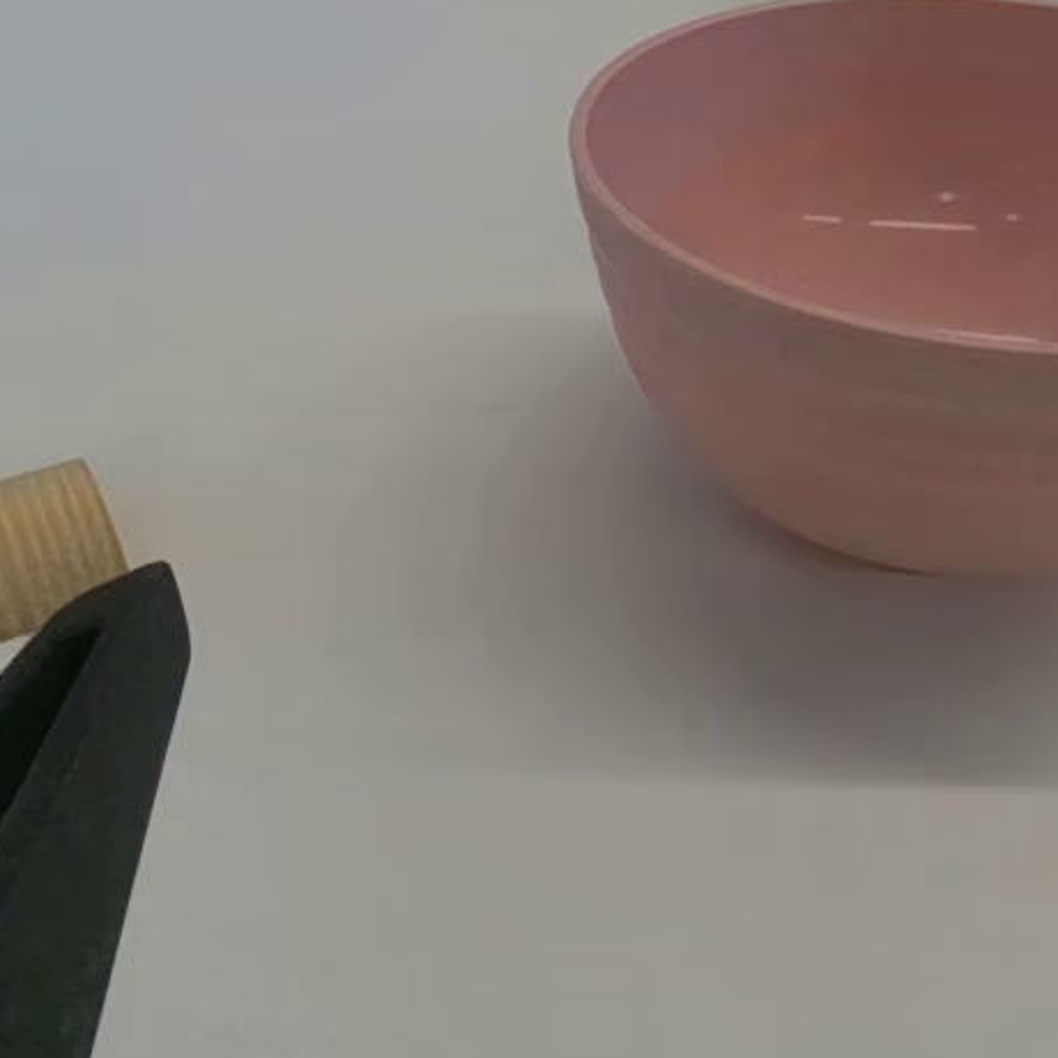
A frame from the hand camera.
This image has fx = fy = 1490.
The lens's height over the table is 0.18 m.
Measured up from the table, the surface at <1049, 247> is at 0.03 m.
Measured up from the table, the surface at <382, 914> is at 0.00 m.
